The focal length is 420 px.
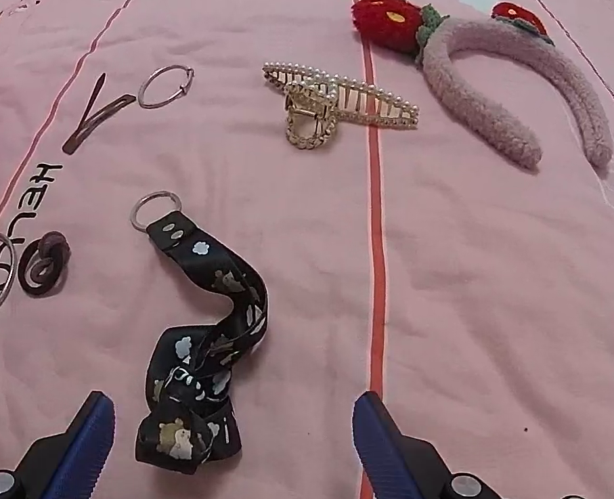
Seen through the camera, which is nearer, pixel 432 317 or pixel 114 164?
pixel 432 317

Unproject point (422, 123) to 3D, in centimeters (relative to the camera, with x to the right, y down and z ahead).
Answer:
(7.7, -8.2, 25.6)

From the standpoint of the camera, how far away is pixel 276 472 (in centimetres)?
14.8

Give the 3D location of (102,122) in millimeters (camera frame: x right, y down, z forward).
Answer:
(-145, -98, 269)

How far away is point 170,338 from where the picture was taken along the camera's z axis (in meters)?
0.170

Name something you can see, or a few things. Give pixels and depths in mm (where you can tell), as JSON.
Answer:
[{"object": "fuzzy pink headband", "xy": [464, 91], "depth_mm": 243}, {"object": "brown snap clip", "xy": [95, 122], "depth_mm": 270}, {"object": "black patterned strap", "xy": [204, 355], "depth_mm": 159}, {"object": "small hoop", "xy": [165, 85]}]

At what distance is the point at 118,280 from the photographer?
0.197 meters

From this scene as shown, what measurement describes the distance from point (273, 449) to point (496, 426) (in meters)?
0.098

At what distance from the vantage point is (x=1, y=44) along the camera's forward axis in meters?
0.366

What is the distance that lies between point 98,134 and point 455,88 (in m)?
0.245

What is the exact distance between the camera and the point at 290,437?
15.6 cm

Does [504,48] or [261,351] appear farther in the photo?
[504,48]

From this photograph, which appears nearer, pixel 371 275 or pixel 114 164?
pixel 371 275

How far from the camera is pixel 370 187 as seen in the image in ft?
0.748

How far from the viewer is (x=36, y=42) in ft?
1.165

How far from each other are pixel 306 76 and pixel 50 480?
0.263 meters

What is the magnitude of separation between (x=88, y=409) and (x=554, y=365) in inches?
7.69

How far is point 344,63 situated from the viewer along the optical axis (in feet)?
0.965
